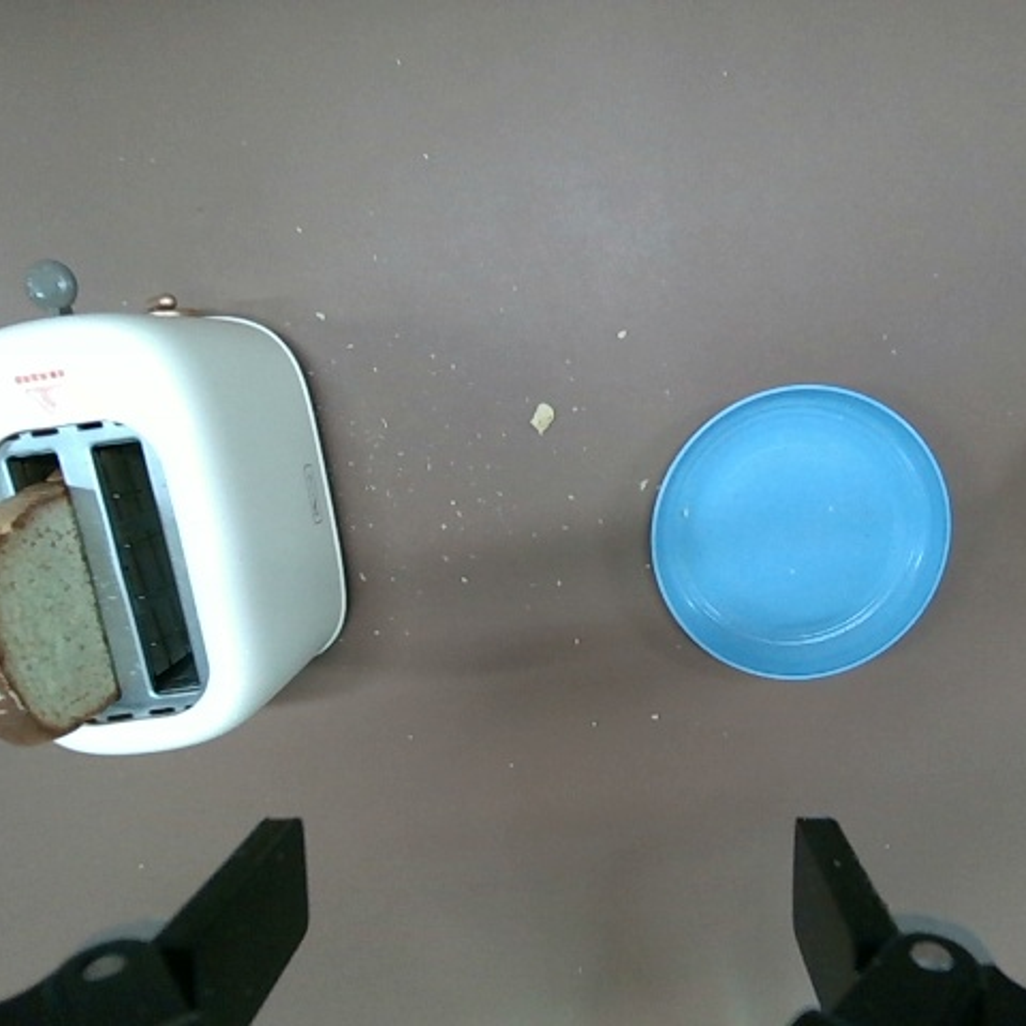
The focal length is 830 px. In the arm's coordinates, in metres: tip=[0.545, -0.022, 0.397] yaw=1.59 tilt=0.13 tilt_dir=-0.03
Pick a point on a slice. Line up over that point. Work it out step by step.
Slice: at (16, 610)
Going straight down, the gripper lands at: (593, 482)
Error right in the image ~ -0.244 m
Error up in the image ~ -0.012 m
Image right, in the arm's axes = (cos(yaw), sin(yaw)) = (cos(1.59), sin(1.59)) = (-0.019, 1.000)
Image up, in the arm's axes = (-sin(yaw), cos(yaw)) = (-1.000, -0.019)
Move = error right * image right + error up * image up = -0.244 * (-0.019, 1.000) + (-0.012) * (-1.000, -0.019) = (0.017, -0.244) m
Goal = tip + move = (0.545, -0.022) + (0.017, -0.244) = (0.562, -0.266) m
Distance to move = sqrt(0.017**2 + (-0.244)**2) = 0.245 m
Lined up before moving (within 0.02 m)? 0.245 >= 0.02, so no
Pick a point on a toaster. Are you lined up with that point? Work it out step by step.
Toaster: at (167, 415)
Going straight down, the gripper lands at: (593, 482)
Error right in the image ~ -0.198 m
Error up in the image ~ 0.065 m
Image right, in the arm's axes = (cos(yaw), sin(yaw)) = (cos(1.59), sin(1.59)) = (-0.019, 1.000)
Image up, in the arm's axes = (-sin(yaw), cos(yaw)) = (-1.000, -0.019)
Move = error right * image right + error up * image up = -0.198 * (-0.019, 1.000) + 0.065 * (-1.000, -0.019) = (-0.061, -0.199) m
Goal = tip + move = (0.545, -0.022) + (-0.061, -0.199) = (0.484, -0.221) m
Distance to move = sqrt((-0.061)**2 + (-0.199)**2) = 0.208 m
Lined up (within 0.02 m)? 0.208 >= 0.02, so no
